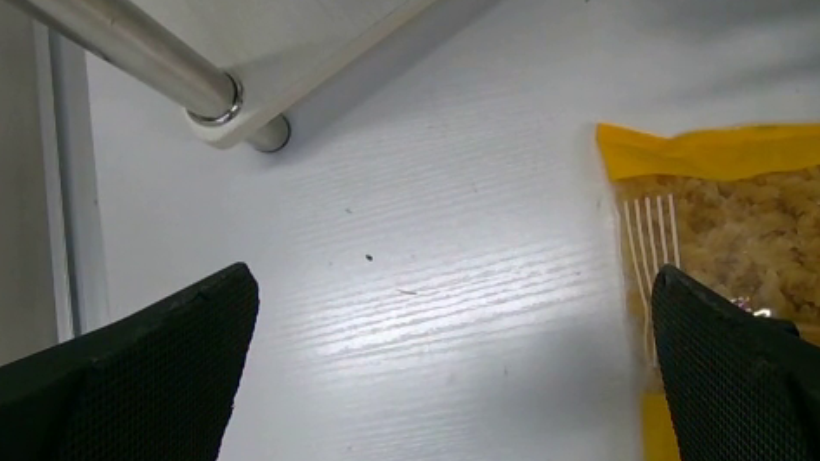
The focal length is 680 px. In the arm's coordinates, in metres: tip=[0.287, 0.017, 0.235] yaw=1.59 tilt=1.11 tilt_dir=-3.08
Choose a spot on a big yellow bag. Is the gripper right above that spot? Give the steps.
Big yellow bag: pixel (806, 229)
Going straight down, the gripper lands at: (510, 323)
Gap right in the image ~ 0.144 m
Gap up in the image ~ 0.041 m
Image right, in the arm's axes = (cos(yaw), sin(yaw)) = (cos(1.59), sin(1.59)) = (-0.019, 1.000)
Image up, in the arm's axes = (-sin(yaw), cos(yaw)) = (-1.000, -0.019)
Move = gap right * image right + gap up * image up = 0.144 * (-0.019, 1.000) + 0.041 * (-1.000, -0.019) = (-0.044, 0.143) m
Goal = tip + move = (0.287, 0.017) + (-0.044, 0.143) = (0.243, 0.160) m
Length of the move = sqrt((-0.044)**2 + 0.143**2) = 0.150 m
Lined up (within 0.02 m)? 0.150 >= 0.02, so no
